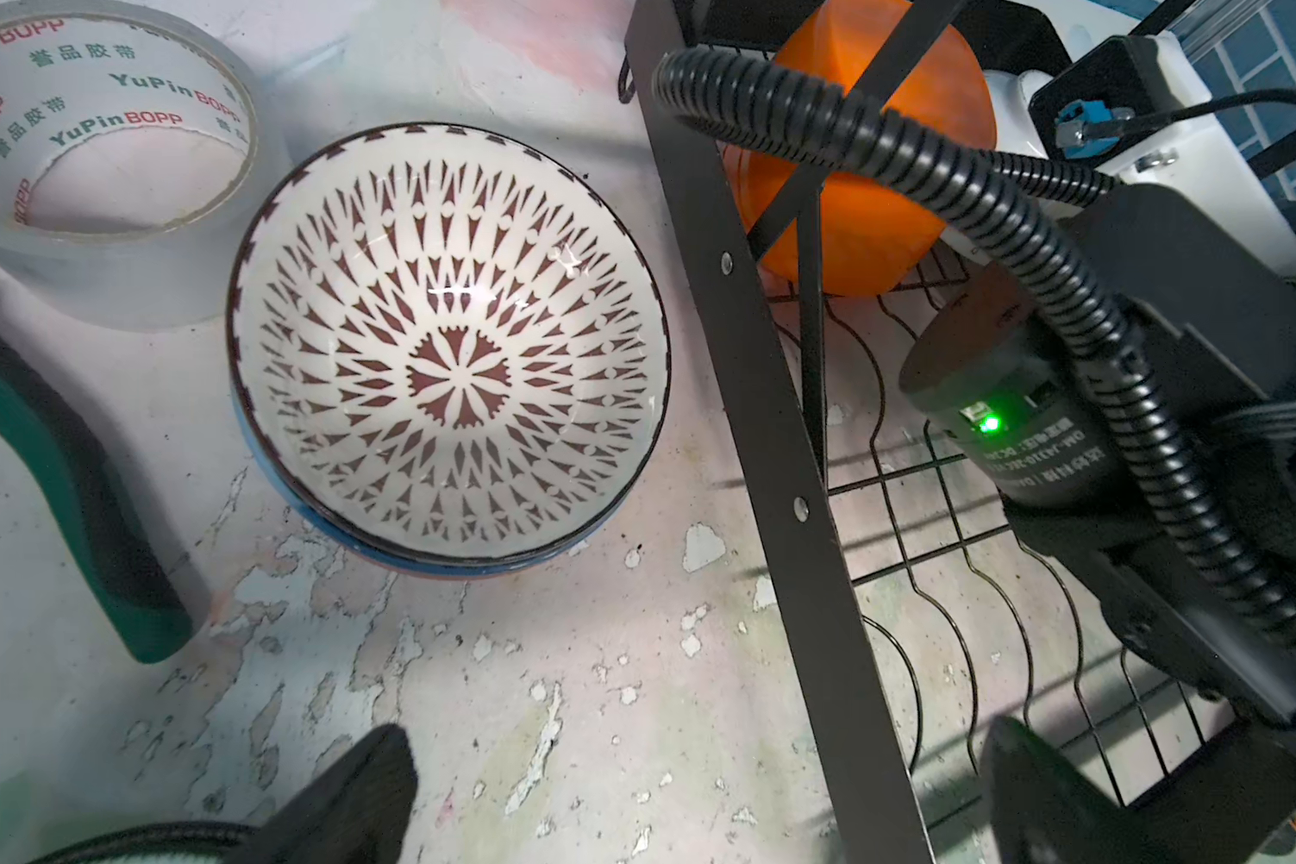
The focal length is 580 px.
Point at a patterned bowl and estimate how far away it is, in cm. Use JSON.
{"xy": [446, 321], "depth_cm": 19.8}
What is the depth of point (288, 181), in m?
0.141
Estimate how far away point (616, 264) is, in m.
0.194
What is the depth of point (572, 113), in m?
0.305
